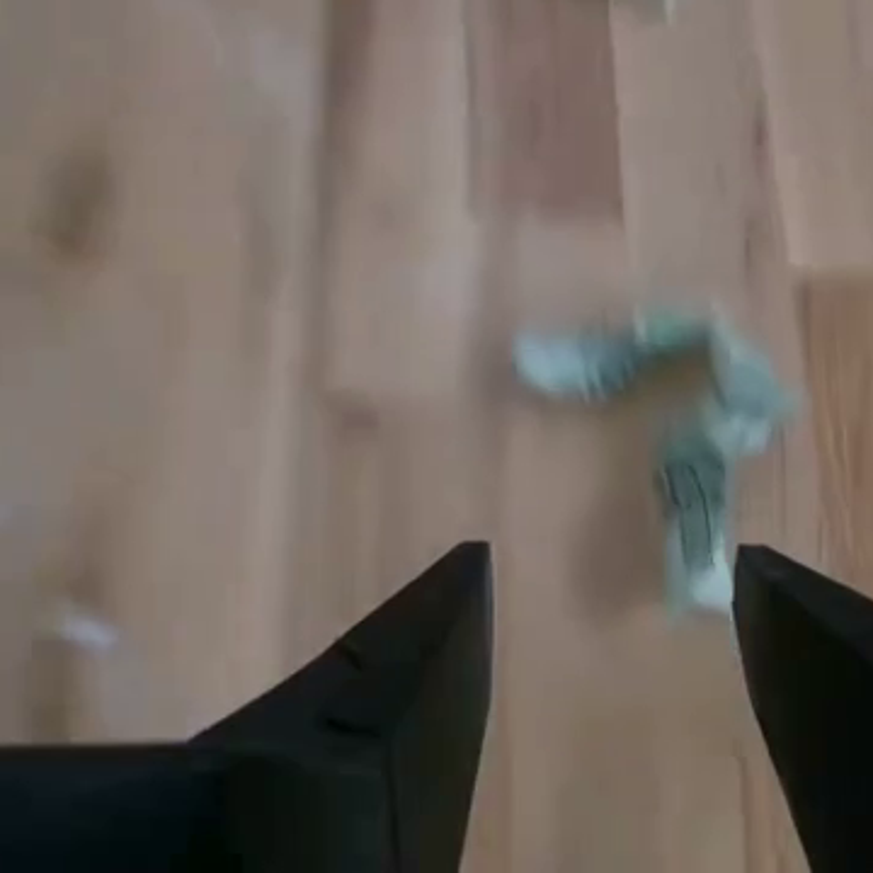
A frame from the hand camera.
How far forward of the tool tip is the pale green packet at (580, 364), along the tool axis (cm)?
9.7 cm or so.
